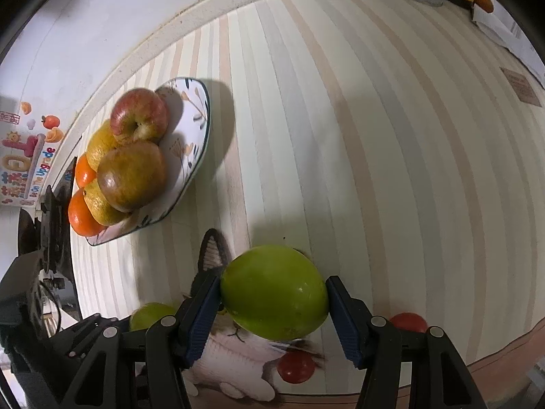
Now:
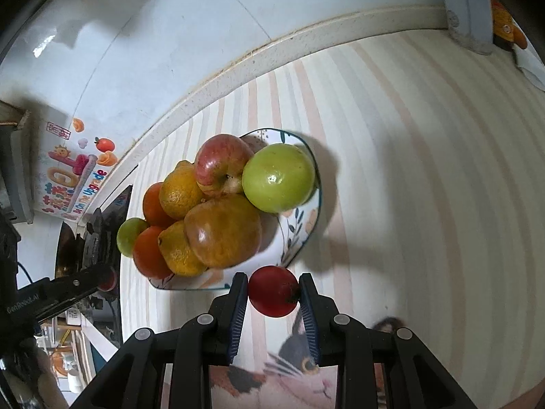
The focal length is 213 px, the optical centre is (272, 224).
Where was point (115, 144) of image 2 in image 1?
[60, 120]
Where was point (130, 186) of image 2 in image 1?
[75, 158]
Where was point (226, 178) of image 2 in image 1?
[136, 126]
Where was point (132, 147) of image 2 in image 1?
[75, 119]
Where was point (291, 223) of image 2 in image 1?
[190, 160]
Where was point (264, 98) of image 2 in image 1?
[187, 54]
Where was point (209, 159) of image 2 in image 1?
[120, 110]
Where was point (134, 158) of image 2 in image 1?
[78, 130]
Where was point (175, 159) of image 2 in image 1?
hidden
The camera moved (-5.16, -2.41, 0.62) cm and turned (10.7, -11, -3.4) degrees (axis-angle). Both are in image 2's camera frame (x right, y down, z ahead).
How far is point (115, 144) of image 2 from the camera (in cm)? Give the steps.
Match in image 1: (60, 120)
Lens distortion: too large to triangulate
Estimated depth ≈ 39.8 cm
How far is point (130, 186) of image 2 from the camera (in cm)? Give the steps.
Match in image 1: (75, 158)
Lens distortion: too large to triangulate
Estimated depth ≈ 44.8 cm
